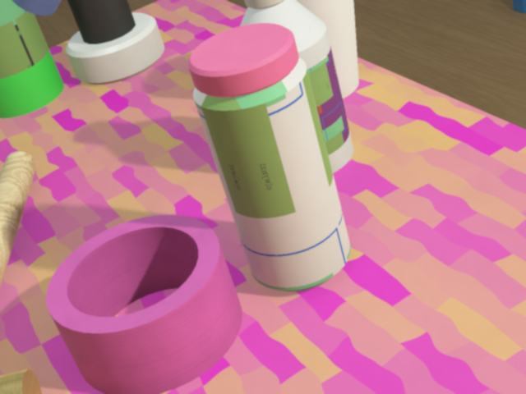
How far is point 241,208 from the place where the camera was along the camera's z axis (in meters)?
0.471

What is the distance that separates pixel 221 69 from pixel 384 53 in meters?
2.194

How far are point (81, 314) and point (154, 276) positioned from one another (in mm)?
80

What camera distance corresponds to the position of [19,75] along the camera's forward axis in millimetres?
791

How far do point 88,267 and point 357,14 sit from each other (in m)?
2.462

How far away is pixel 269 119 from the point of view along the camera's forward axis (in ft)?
1.418

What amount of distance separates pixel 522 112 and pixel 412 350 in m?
1.779

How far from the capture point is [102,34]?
80.8 centimetres

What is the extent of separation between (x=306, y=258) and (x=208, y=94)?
11.1 centimetres

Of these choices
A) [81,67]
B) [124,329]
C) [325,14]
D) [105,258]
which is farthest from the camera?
[81,67]

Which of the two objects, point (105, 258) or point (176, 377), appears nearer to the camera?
point (176, 377)

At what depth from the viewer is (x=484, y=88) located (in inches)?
88.35

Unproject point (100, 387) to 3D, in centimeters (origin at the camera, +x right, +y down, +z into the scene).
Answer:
(-8.8, 10.3, 46.9)

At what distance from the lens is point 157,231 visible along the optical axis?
50.7 centimetres

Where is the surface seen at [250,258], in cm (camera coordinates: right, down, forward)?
(-0.7, 3.6, 49.8)

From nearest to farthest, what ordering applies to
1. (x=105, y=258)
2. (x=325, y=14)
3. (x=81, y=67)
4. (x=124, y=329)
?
1. (x=124, y=329)
2. (x=105, y=258)
3. (x=325, y=14)
4. (x=81, y=67)

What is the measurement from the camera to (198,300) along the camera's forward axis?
0.447m

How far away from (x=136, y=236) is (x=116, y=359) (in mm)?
88

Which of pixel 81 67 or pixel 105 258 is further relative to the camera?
pixel 81 67

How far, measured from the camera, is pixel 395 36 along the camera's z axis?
2631 millimetres

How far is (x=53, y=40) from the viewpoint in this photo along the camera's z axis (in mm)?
3368

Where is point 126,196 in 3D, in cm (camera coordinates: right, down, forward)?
(-10.1, 0.0, 63.9)

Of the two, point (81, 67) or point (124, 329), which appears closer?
point (124, 329)
